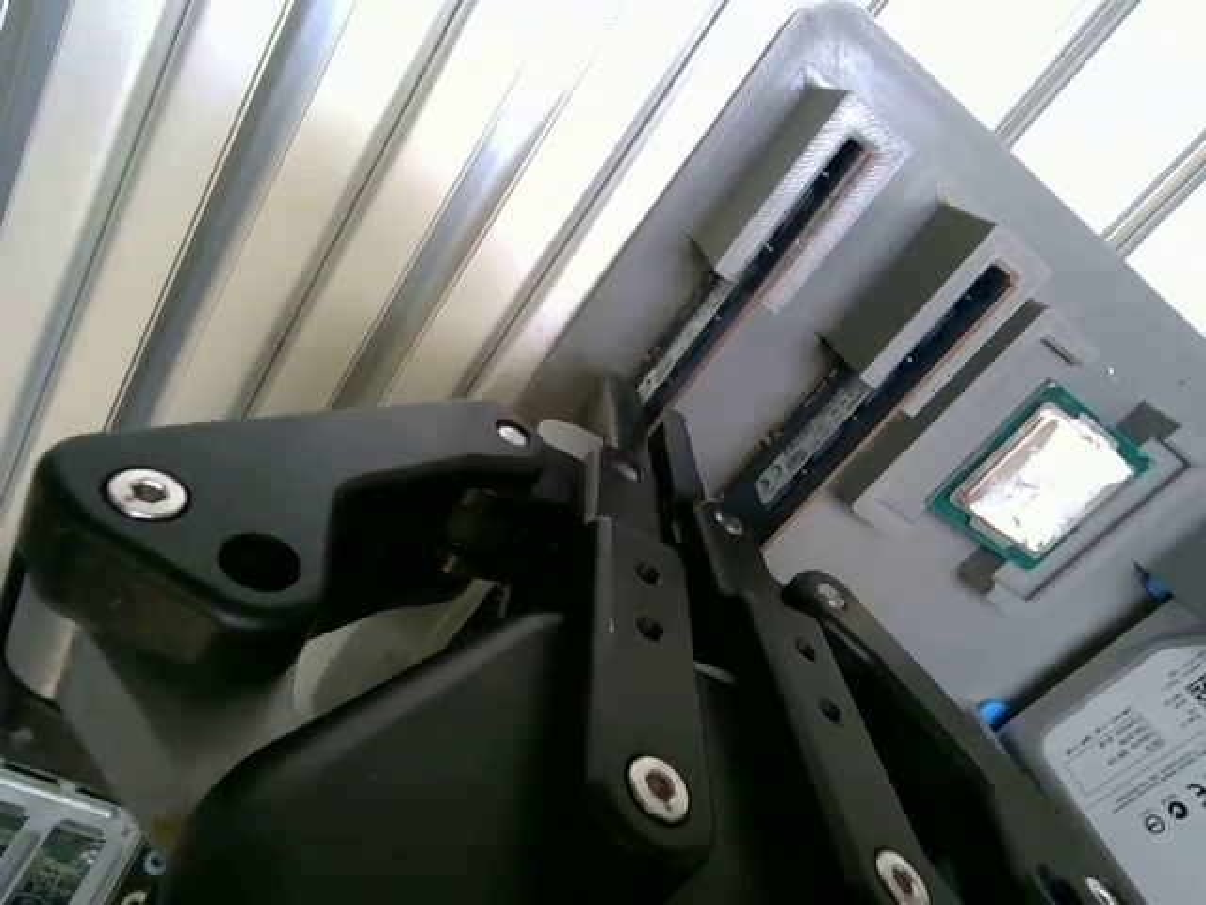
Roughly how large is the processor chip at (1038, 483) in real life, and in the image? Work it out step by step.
Real span: about 3.6 cm
Edge pixels: (980, 541), (1099, 423)
Span in the image = sqrt((1099 - 980)^2 + (541 - 423)^2) = 168 px
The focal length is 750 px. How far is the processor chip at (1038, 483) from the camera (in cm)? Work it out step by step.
Distance = focal length * real span / span in the image = 750 * 3.6 / 168 = 16.1 cm
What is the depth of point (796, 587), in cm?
11.6
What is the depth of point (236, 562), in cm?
6.6
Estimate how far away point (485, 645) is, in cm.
7.8
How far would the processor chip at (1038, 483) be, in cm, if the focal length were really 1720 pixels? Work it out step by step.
Distance = focal length * real span / span in the image = 1720 * 3.6 / 168 = 36.9 cm
